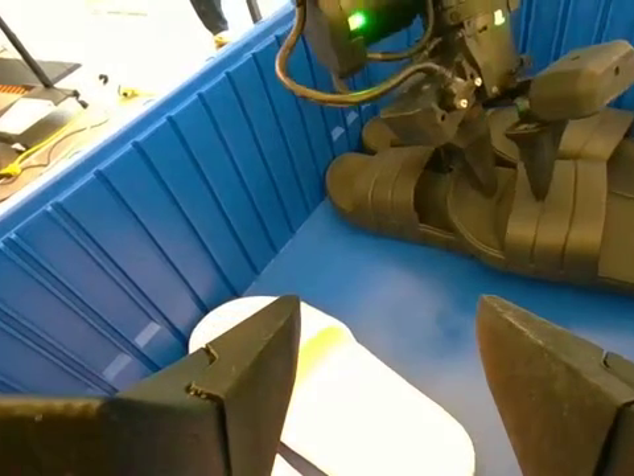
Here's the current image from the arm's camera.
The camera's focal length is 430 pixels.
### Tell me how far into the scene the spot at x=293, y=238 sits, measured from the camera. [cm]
46.8

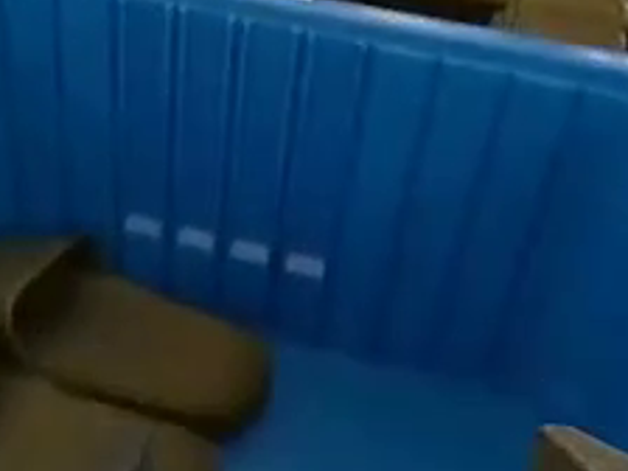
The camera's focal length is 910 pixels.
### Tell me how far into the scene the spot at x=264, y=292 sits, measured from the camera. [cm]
50.1

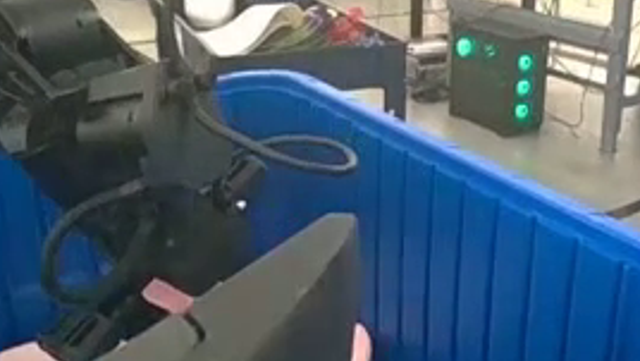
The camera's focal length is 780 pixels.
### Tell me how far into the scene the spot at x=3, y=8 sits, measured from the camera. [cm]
47.4

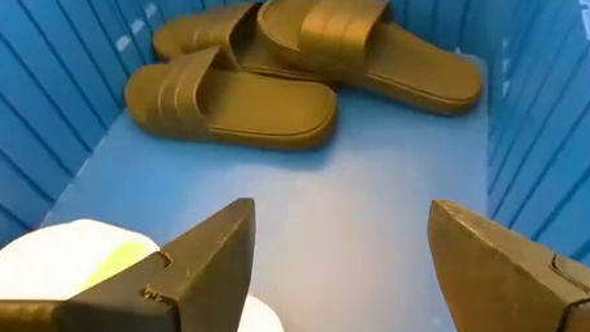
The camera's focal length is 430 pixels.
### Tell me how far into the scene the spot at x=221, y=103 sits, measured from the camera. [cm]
42.4

